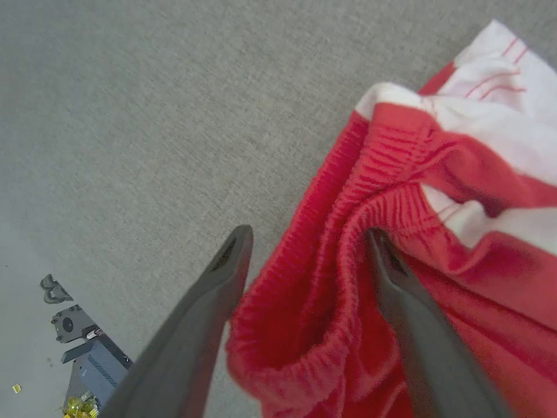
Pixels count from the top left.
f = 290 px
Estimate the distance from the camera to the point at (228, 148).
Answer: 14.0 cm
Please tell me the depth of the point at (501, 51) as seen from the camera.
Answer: 9.3 cm
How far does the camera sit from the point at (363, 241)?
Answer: 10.3 cm
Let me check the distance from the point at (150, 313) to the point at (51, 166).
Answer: 11.4 cm
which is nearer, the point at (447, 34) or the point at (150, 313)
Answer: The point at (447, 34)
